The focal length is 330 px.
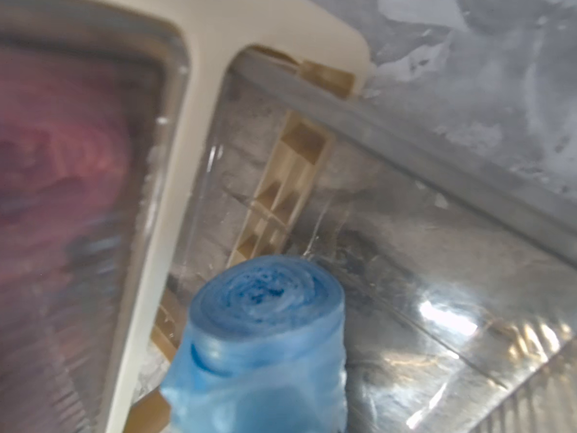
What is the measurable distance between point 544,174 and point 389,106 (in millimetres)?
54

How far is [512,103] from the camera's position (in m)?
0.104

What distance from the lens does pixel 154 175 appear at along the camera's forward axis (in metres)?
0.071

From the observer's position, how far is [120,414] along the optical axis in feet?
0.387

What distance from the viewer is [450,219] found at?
0.394 ft

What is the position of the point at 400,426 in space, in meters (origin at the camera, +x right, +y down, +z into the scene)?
(0.052, 0.091, 0.149)

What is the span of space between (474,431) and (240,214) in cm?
13.7

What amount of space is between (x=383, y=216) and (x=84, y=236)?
0.104 m

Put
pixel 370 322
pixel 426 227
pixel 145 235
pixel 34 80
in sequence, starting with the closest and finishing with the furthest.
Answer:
pixel 34 80 < pixel 145 235 < pixel 426 227 < pixel 370 322

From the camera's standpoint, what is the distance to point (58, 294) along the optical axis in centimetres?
7.4

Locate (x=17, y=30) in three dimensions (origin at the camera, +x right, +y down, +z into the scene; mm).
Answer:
(-38, -24, 46)

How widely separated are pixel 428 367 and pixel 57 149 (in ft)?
0.475

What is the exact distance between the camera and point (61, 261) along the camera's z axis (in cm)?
7.0

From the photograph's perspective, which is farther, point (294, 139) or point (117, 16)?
point (294, 139)

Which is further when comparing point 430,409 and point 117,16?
point 430,409

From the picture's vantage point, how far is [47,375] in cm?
8.5

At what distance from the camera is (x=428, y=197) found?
12.3 centimetres

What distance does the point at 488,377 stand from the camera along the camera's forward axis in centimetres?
12.4

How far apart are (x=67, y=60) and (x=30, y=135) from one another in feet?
0.043

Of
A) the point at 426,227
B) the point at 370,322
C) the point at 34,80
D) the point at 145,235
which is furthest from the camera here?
the point at 370,322

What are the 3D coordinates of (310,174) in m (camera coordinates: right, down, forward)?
(0.010, -0.017, 0.146)

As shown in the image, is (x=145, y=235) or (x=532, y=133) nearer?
(x=145, y=235)
